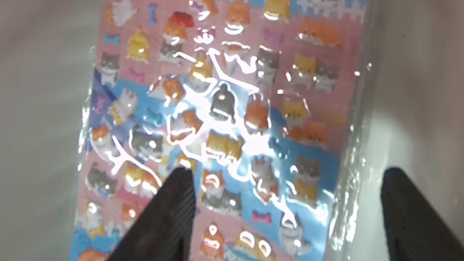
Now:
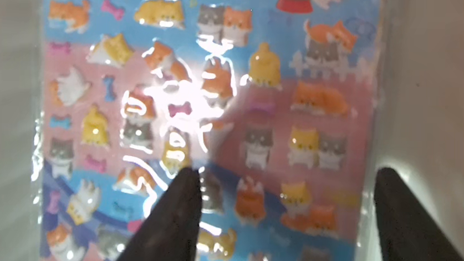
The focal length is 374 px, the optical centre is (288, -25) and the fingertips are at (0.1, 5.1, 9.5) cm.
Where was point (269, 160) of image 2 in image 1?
[275, 80]
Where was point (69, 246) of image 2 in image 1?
[108, 143]
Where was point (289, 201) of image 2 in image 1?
[289, 115]
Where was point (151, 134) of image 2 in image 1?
[182, 53]
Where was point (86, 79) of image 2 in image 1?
[135, 5]
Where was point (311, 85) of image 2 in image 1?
[314, 20]
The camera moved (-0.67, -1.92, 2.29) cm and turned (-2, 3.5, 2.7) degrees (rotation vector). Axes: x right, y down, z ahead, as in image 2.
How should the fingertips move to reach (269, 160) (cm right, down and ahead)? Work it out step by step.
Same point in image 1: (275, 80)
Lens distortion: small
Without the rotation = (275, 80) rotated by (2, -3.5, -2.7) degrees = (257, 67)
Parallax in y = 67 − 160 = -93 px
Pixels from centre = 67 − (-25) = 92 px
Depth = (focal length × move down − pixels from centre × move ahead) ÷ parallax = (374 × (-1.92) − 92 × 2.29) ÷ (-93) = (-718.08 − 210.68) ÷ (-93) = -928.76 ÷ (-93) = 10.0 cm
Right of the camera ≈ -0.5 cm
Down from the camera ≈ 4.6 cm
From the fingertips = (right, down, depth) − fingertips = (-0.5, 4.6, 10.0) − (0.1, 5.1, 9.5) = (-0.6, -0.5, 0.5) cm
Between the fingers? maybe
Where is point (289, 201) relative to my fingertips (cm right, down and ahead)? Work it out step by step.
Same point in image 1: (289, 115)
Lens distortion: small
Without the rotation = (289, 115) rotated by (2, -3.5, -2.7) degrees = (272, 101)
Parallax in y = 101 − 201 = -100 px
Pixels from centre = 101 − (-25) = 126 px
Depth = (focal length × move down − pixels from centre × move ahead) ÷ parallax = (374 × (-1.92) − 126 × 2.29) ÷ (-100) = (-718.08 − 288.54) ÷ (-100) = -1006.62 ÷ (-100) = 10.1 cm
Right of the camera ≈ 0.0 cm
Down from the camera ≈ 5.7 cm
From the fingertips = (right, down, depth) − fingertips = (0.0, 5.7, 10.1) − (0.1, 5.1, 9.5) = (-0.1, 0.6, 0.6) cm
Between the fingers? yes
